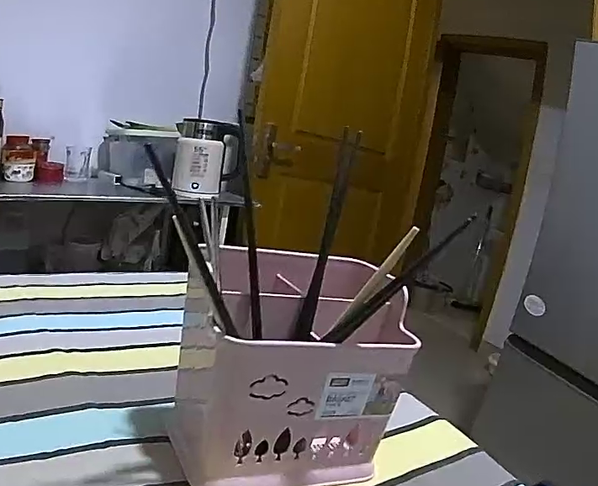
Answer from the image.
[request] Give me the range from the camera to point (532, 38). Report lengths in meters. No need to be exact. Format: JSON
[reply] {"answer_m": 2.8}
[request] Estimate the distance that separates point (227, 334) and point (454, 346). Report lengths in meters. No need to be exact. Format: JSON
[reply] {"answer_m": 3.0}
[request] Quick one: point (531, 6) or point (227, 334), which is farther out from the camera? Format: JSON
[reply] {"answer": "point (531, 6)"}
[request] Tell me which of point (460, 150) and point (457, 346) sits nearer to the lens. Format: JSON
[reply] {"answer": "point (457, 346)"}
[request] Camera distance of point (454, 346) (meters)? No need to be exact. Format: JSON
[reply] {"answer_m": 3.1}
[request] Is the camera more than 0.1 meters away from point (220, 364)? Format: JSON
[reply] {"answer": true}
[request] What is the direct line distance between point (531, 6) and point (460, 150) (meters)? No need to be exact. Format: JSON
[reply] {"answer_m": 1.3}
[request] Distance of point (220, 364) relative to point (457, 346) (meters)? No need to be exact. Format: JSON
[reply] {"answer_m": 3.0}
